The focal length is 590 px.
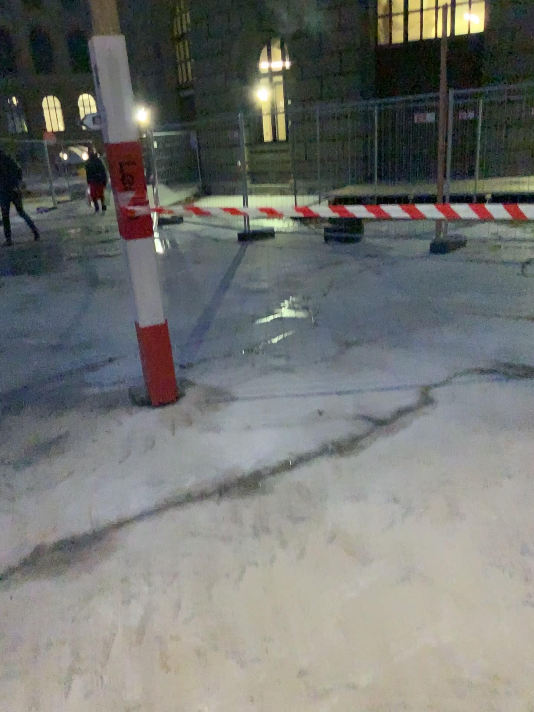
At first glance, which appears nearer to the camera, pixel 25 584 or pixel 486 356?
pixel 25 584

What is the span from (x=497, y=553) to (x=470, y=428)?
40.3 inches

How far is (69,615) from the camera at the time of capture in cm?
200

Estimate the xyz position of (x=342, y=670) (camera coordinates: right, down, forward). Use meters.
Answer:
(0.22, 0.95, 1.74)

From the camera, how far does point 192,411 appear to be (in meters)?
3.52

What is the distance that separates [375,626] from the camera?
189 centimetres

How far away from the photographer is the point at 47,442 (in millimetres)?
3215

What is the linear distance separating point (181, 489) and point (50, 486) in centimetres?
64

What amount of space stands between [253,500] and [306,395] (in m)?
1.18

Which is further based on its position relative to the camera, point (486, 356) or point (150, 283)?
point (486, 356)

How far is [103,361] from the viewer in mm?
4348

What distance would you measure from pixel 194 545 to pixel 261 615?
0.47m

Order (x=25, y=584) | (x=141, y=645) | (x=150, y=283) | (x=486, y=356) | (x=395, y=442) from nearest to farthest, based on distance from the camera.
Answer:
(x=141, y=645)
(x=25, y=584)
(x=395, y=442)
(x=150, y=283)
(x=486, y=356)

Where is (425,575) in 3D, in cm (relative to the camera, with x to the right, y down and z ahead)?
(57, 81, 211)

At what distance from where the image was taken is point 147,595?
2.07 meters

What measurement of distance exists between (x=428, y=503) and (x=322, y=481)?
0.48 m

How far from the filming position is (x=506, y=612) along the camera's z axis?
1.93 m

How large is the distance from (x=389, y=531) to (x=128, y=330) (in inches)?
127

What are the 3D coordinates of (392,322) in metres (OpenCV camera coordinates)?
(1.07, -0.22, 5.00)

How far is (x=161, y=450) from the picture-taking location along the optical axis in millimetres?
3066

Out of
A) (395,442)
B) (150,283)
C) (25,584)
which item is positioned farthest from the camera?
(150,283)

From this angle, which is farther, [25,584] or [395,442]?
[395,442]

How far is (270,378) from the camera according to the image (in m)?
3.97
